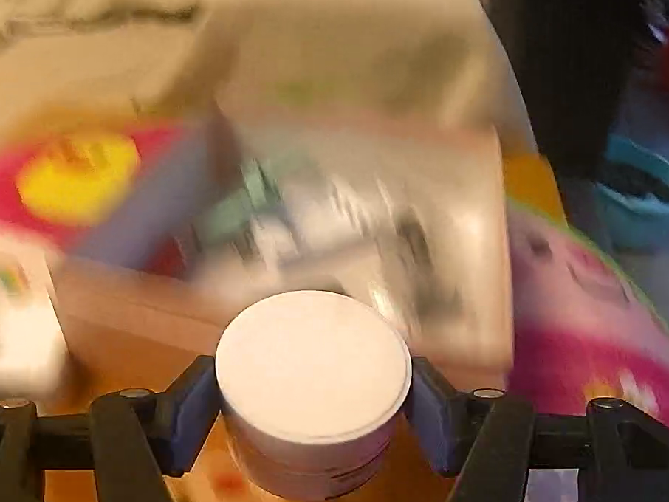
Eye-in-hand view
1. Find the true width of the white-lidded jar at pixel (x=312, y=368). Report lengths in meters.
0.04 m.
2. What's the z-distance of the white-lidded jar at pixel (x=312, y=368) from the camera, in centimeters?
12 cm.
